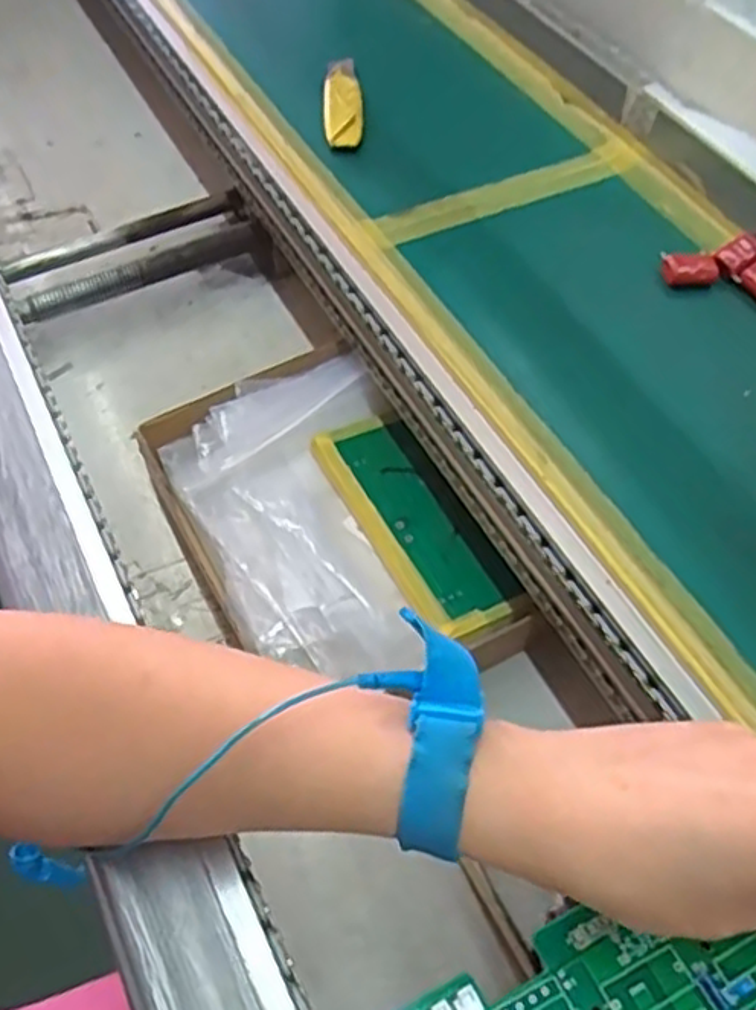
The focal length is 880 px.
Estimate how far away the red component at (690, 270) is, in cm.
46.9
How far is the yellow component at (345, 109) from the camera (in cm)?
56.1
